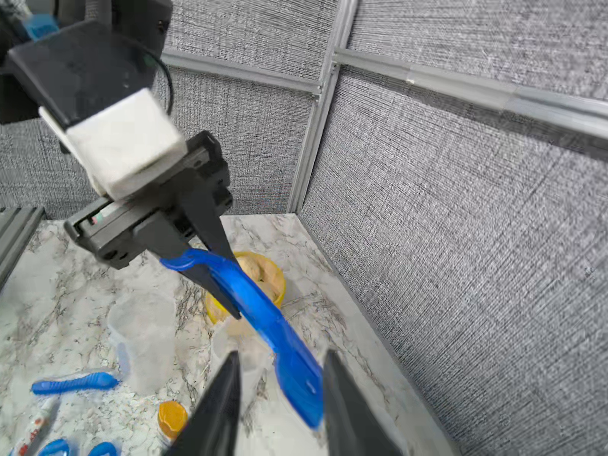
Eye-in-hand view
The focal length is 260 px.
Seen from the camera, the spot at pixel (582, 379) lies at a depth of 0.357 metres.
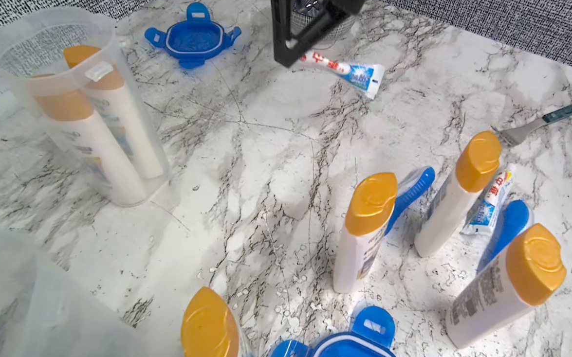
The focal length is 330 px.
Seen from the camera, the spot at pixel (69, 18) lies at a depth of 0.266 metres.
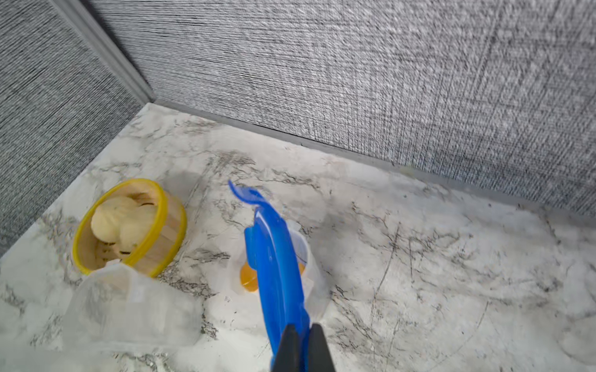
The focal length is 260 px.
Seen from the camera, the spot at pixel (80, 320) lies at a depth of 0.276 metres.
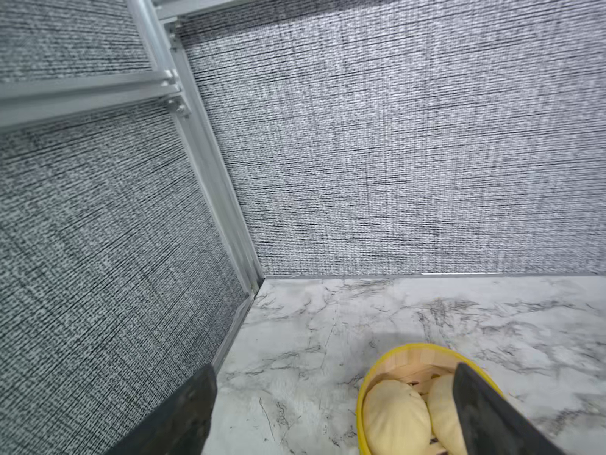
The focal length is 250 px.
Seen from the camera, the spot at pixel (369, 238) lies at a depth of 0.540 metres.
